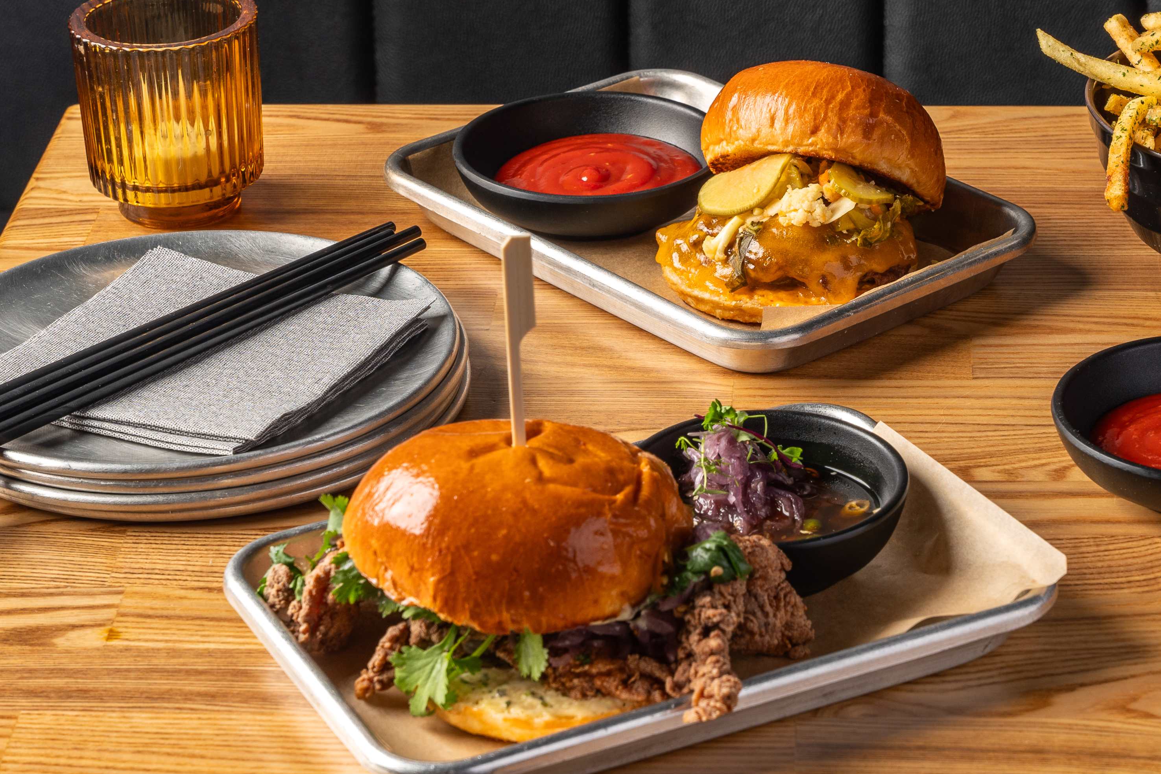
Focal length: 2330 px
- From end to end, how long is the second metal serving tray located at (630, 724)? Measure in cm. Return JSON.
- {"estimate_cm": 22.1}
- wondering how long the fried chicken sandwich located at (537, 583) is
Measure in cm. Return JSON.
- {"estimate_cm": 15.7}
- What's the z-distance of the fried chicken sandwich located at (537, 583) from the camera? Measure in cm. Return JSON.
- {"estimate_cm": 67.2}
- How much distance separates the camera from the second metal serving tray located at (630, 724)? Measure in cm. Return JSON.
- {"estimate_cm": 66.7}
